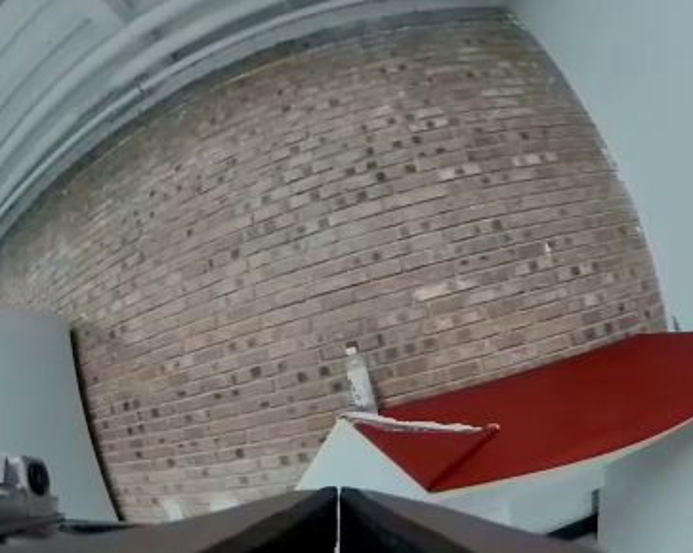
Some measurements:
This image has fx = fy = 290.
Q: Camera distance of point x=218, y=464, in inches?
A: Approx. 36.8 in
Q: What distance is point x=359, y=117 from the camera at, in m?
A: Approx. 1.190 m
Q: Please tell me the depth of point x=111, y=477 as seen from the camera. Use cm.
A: Approx. 97.3 cm
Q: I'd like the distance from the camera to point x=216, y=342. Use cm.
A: Approx. 104.7 cm
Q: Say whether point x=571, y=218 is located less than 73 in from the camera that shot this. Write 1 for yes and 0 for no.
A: 1
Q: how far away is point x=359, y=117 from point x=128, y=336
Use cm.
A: Approx. 139.2 cm
